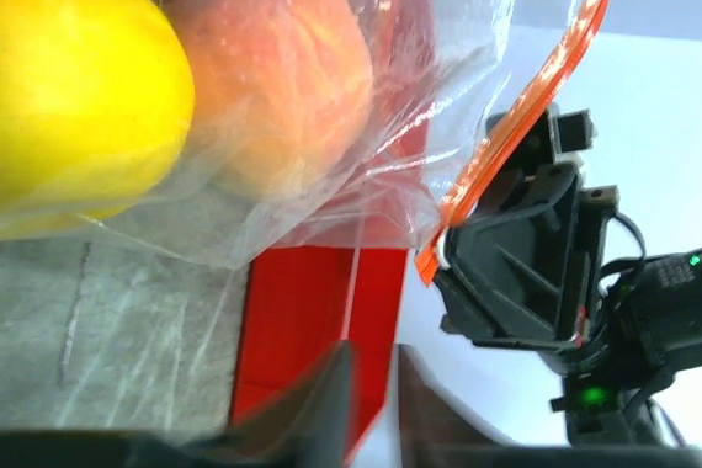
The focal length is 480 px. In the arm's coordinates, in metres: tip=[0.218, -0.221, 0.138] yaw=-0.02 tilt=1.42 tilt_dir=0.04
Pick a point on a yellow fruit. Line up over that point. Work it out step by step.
Yellow fruit: pixel (121, 69)
Going straight down, the gripper lands at: (13, 301)
Gap right in the picture ≈ 0.005 m
Gap up in the picture ≈ 0.081 m
Picture right, in the arm's axes = (cos(yaw), sin(yaw)) = (cos(-0.02), sin(-0.02)) = (1.000, -0.020)
Picture up, in the arm's axes = (-sin(yaw), cos(yaw)) = (0.020, 1.000)
Move = gap right × picture right + gap up × picture up = 0.005 × (1.000, -0.020) + 0.081 × (0.020, 1.000) = (0.007, 0.081) m
Goal = tip + move = (0.218, -0.221) + (0.007, 0.081) = (0.225, -0.140) m
Distance to move = √(0.007² + 0.081²) = 0.081 m
Lined up already (within 0.02 m)? 0.081 ≥ 0.02, so no
